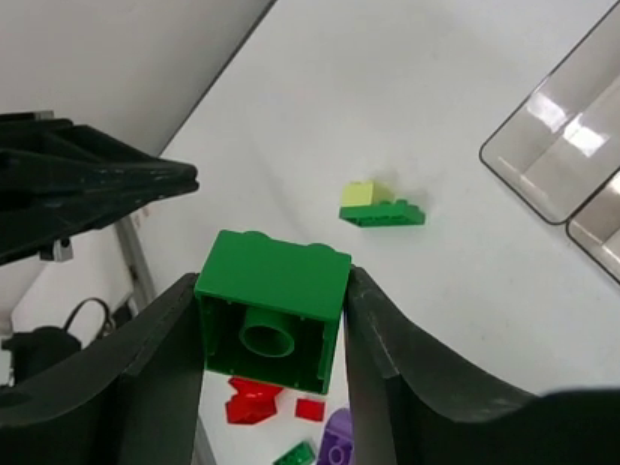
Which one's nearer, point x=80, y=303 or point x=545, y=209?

point x=545, y=209

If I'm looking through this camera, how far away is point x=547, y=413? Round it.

3 centimetres

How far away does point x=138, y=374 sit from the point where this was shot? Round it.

8 centimetres

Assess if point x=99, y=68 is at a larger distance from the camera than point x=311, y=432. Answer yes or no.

yes

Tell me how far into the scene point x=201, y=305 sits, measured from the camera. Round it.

13 centimetres

